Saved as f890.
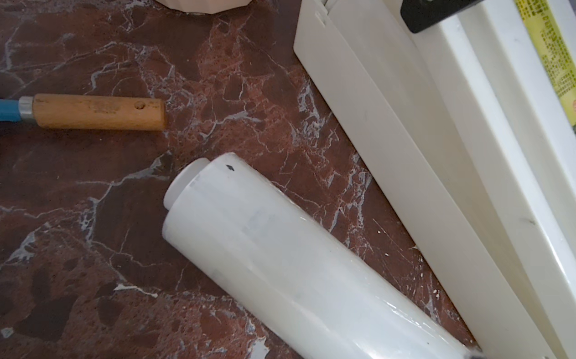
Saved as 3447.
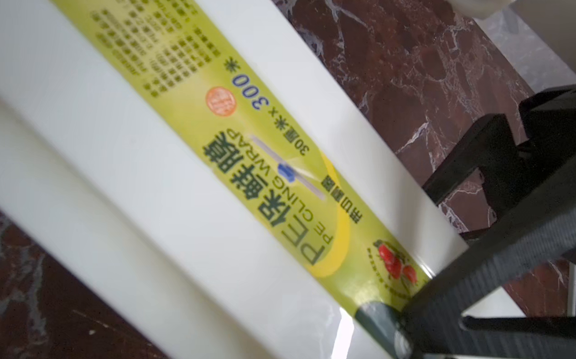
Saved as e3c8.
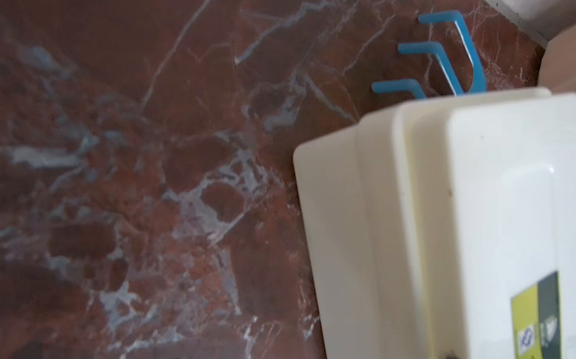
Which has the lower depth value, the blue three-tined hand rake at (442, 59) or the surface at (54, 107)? the surface at (54, 107)
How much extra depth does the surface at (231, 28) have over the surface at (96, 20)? 2.4 centimeters
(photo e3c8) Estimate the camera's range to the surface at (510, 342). 9.9 centimeters
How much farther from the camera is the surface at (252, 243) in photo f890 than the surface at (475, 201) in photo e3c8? 8.0 centimeters
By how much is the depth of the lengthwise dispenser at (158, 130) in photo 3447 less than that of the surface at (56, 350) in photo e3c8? 3.7 centimeters
